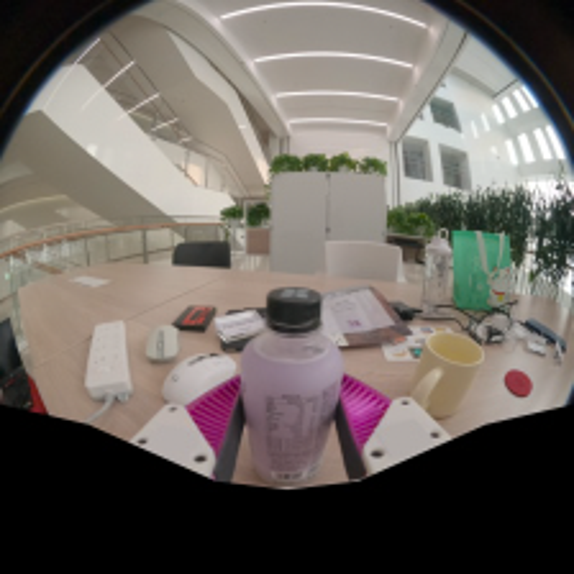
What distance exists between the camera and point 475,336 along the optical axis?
36.6 centimetres

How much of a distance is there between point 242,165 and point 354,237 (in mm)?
5022

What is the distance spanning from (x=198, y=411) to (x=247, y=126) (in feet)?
22.38

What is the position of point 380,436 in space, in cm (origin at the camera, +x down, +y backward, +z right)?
(6.1, -6.9, 3.7)

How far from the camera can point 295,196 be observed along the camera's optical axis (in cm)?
274.1

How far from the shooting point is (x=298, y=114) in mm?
5819

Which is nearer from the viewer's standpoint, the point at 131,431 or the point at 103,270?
the point at 131,431

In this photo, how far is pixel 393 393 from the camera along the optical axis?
254 millimetres

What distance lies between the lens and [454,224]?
10.024 feet

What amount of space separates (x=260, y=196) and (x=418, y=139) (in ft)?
18.37

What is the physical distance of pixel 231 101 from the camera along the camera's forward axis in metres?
3.93

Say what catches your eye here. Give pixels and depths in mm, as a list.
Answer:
- upright bottle (290, 380): 92 mm

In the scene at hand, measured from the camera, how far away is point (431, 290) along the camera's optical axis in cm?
55.6

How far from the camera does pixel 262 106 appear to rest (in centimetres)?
490.6

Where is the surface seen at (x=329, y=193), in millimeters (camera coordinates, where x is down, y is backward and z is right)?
(-1177, -2659, 522)

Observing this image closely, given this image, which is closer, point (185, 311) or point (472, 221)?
point (185, 311)

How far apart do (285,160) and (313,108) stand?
4.92 m

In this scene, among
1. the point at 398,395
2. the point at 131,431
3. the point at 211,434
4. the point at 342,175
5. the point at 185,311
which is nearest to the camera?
the point at 211,434
